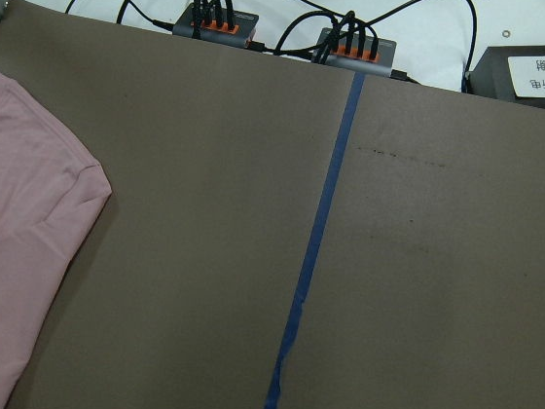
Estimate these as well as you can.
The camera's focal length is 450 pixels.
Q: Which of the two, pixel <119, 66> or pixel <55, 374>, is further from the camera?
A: pixel <119, 66>
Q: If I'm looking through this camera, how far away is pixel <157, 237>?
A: 40 centimeters
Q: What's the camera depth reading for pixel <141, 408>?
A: 36 centimeters
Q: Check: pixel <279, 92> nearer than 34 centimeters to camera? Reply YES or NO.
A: NO
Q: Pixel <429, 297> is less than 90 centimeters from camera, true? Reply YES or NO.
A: YES
